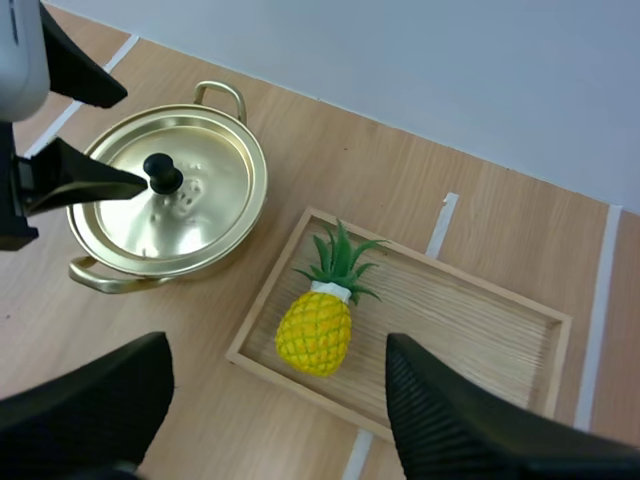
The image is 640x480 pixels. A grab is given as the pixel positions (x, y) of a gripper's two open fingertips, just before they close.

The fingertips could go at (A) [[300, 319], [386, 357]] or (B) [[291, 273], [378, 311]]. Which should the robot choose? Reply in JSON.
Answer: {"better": "B", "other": "finger_hits_object"}

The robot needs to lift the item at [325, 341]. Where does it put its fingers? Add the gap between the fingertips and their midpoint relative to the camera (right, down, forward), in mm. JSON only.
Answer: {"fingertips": [[292, 287], [366, 317]], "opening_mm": 68, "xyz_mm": [5, 50, 329]}

